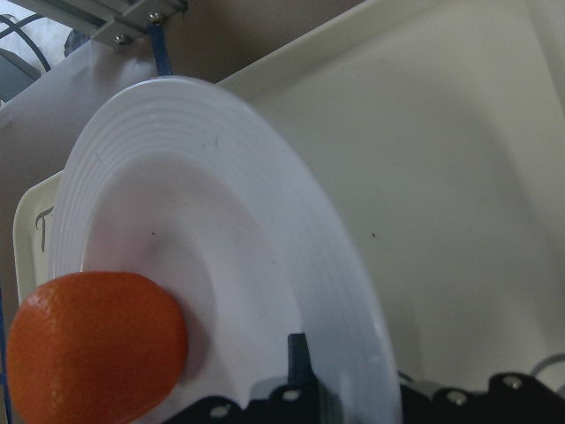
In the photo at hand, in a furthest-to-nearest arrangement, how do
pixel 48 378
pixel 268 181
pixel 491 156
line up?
pixel 48 378 → pixel 491 156 → pixel 268 181

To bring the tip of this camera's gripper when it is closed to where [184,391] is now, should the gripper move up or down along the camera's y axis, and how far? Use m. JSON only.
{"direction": "down", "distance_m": 0.035}

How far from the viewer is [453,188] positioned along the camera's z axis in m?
0.164

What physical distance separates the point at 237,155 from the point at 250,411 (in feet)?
0.258

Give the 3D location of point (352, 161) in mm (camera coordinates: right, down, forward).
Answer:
(30, -22, 187)

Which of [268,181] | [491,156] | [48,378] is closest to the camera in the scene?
[268,181]

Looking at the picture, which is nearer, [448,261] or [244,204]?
[244,204]

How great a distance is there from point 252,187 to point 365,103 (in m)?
0.080

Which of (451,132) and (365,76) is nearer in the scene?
(451,132)

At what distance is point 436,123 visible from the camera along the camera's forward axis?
6.62 inches

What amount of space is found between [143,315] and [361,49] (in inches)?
6.52

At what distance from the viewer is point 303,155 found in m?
0.200

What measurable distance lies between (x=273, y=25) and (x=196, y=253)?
12.5 cm

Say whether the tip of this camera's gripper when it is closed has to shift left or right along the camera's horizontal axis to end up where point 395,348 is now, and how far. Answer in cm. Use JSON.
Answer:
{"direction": "right", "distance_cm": 3.5}

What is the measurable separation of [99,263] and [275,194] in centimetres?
14.2

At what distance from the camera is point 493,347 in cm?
15.5

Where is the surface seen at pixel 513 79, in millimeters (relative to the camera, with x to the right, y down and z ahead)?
(85, -49, 154)

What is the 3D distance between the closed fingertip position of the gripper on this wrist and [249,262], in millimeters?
49

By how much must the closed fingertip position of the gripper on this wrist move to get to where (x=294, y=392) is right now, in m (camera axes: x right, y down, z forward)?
(-0.009, -0.010, -0.049)

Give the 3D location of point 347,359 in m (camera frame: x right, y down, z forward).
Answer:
(0.017, 0.042, 0.115)

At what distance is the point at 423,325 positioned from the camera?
0.554 feet

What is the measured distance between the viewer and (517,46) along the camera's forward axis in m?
0.154

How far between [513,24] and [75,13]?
0.732ft

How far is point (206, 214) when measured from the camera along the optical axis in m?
0.185

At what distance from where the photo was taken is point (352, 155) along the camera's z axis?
187 millimetres

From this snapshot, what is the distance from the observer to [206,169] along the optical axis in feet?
0.513
